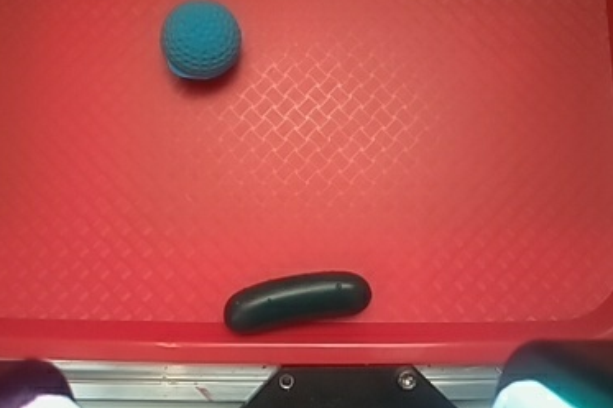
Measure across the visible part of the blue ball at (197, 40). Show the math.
True size ≈ 4.2 cm
Edge pixels: (161, 40), (240, 40)
Apparent size = 240 - 161 = 79 px
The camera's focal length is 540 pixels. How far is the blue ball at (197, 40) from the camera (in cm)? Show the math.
Depth = focal length × true size / apparent size = 540 × 4.2 / 79 = 28.7 cm
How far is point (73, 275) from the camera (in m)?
0.300
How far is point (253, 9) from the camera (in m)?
0.313
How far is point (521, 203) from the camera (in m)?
0.301
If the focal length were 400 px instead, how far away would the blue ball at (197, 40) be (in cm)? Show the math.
Depth = focal length × true size / apparent size = 400 × 4.2 / 79 = 21.3 cm
